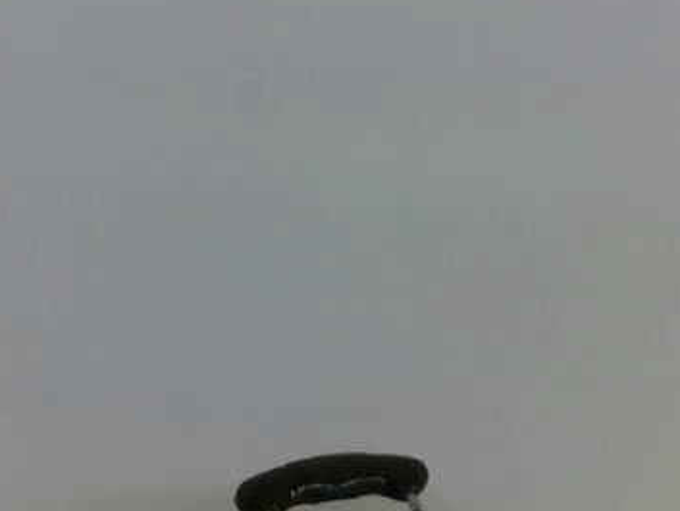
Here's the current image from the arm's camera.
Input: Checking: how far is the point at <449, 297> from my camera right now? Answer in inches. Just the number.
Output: 22.3
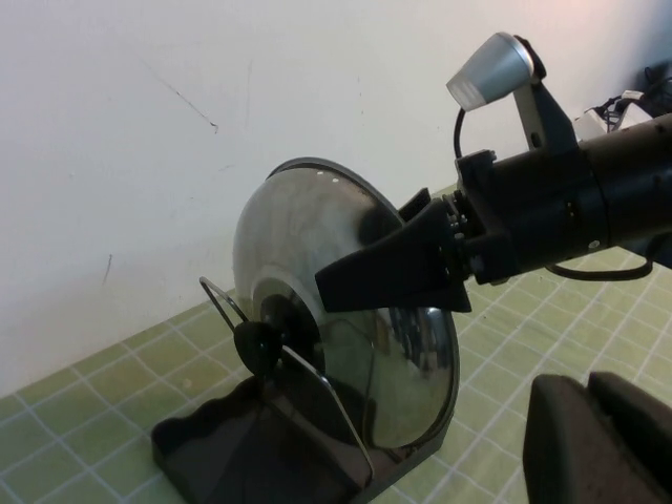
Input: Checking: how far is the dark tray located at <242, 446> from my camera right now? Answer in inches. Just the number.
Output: 20.3
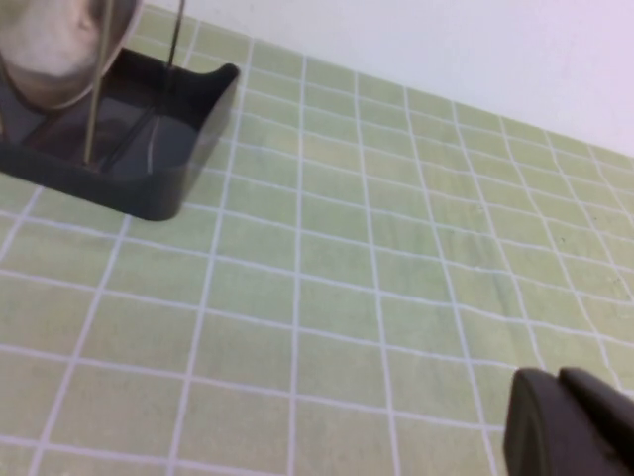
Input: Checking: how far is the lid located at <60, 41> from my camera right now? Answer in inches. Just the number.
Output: 14.0
